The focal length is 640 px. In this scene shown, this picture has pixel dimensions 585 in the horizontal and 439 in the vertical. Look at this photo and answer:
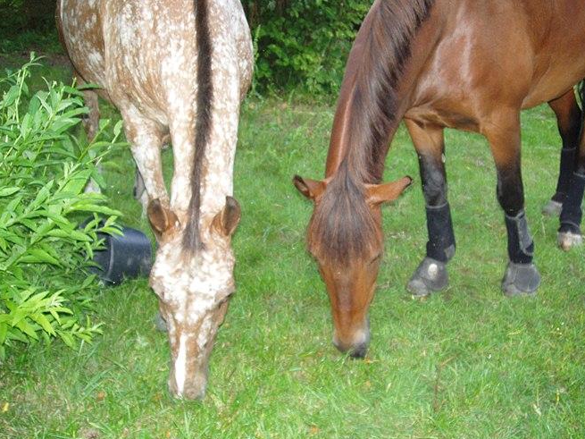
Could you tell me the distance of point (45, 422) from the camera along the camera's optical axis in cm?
304

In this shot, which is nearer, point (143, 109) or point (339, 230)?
point (339, 230)

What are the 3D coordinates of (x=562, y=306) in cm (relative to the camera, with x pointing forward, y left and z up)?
(416, -176, -56)

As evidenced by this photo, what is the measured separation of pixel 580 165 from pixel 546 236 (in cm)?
60

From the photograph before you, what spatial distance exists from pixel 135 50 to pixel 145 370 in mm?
1772

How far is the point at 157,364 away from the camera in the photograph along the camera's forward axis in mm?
3448

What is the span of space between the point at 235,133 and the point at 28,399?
1.68 metres

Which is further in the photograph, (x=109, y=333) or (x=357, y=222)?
(x=109, y=333)

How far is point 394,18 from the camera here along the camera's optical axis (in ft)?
10.8

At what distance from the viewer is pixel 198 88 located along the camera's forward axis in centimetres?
309

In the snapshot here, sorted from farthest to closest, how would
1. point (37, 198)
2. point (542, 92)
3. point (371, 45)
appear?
point (542, 92), point (371, 45), point (37, 198)

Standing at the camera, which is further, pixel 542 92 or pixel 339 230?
pixel 542 92

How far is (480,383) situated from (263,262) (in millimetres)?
1805

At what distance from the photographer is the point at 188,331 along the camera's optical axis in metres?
2.82

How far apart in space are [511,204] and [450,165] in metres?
2.37

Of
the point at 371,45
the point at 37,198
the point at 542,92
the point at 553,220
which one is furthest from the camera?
the point at 553,220

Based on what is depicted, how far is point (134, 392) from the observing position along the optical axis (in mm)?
3229

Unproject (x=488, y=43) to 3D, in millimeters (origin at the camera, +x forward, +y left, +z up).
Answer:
(3466, -1056, 949)

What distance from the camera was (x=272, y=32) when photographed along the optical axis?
7.53m

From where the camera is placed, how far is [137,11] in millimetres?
3664

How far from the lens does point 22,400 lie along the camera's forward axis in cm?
317

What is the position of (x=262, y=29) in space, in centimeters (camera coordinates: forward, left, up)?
(752, 35, 222)

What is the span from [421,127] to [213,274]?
1.95 meters
